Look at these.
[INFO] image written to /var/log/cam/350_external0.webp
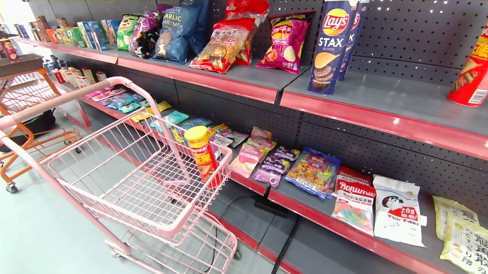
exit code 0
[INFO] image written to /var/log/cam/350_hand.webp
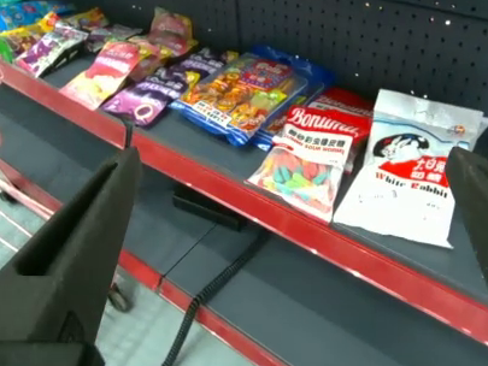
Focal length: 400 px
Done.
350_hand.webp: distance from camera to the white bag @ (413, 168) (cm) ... 51
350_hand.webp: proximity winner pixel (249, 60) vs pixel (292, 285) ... pixel (249, 60)
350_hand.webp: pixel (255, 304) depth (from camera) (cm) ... 88
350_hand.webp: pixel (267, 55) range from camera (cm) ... 73
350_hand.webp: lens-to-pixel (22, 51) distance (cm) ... 86
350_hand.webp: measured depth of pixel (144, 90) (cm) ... 71
